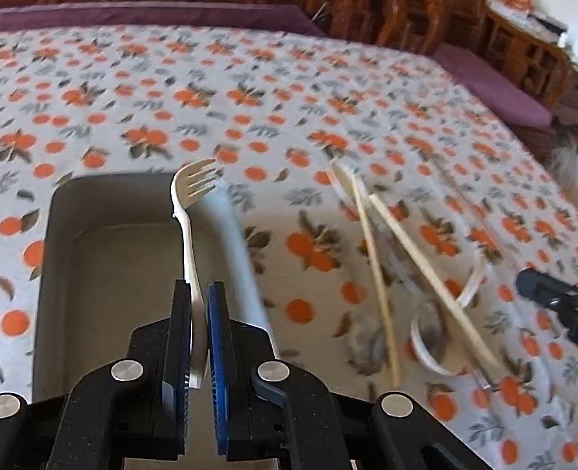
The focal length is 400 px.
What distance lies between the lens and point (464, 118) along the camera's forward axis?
61.5 centimetres

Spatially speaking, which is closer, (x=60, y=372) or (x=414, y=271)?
(x=60, y=372)

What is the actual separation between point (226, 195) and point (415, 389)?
0.195 metres

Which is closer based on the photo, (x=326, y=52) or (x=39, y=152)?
(x=39, y=152)

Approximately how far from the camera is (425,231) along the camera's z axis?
1.253ft

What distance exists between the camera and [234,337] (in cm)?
9.1

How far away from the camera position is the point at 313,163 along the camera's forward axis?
41.2cm

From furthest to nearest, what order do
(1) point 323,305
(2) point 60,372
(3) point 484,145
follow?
(3) point 484,145 > (1) point 323,305 > (2) point 60,372

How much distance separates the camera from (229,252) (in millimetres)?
276

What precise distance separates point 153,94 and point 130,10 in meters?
0.741

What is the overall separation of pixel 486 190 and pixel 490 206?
0.035 metres

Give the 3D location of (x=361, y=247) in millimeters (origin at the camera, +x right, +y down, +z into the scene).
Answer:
(64, 12, 345)

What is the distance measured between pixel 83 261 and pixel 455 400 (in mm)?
293

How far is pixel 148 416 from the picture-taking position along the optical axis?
64 mm

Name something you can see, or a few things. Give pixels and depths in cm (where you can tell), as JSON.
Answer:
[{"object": "cream plastic fork", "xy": [188, 252]}, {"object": "grey metal tray", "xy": [98, 253], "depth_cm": 26.7}]

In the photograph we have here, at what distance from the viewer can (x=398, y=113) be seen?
55.4 cm

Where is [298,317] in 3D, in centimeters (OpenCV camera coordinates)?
(0.8, 5.9, 28.1)

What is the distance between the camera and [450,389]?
0.877ft
